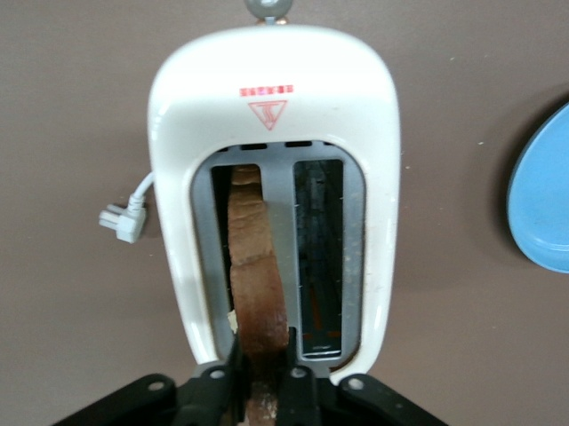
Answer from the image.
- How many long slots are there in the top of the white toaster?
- Two slots
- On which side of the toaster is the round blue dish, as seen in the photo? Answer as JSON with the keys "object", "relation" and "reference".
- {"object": "round blue dish", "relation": "to the right of", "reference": "toaster"}
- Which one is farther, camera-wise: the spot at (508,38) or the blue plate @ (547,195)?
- It's the blue plate @ (547,195).
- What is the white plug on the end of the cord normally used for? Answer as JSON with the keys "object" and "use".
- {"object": "white plug", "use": "connecting an appliance to a power outlet"}
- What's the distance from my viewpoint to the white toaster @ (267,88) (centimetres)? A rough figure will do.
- It's roughly 15 centimetres from the lens.
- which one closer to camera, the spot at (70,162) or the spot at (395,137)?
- The spot at (395,137) is closer.
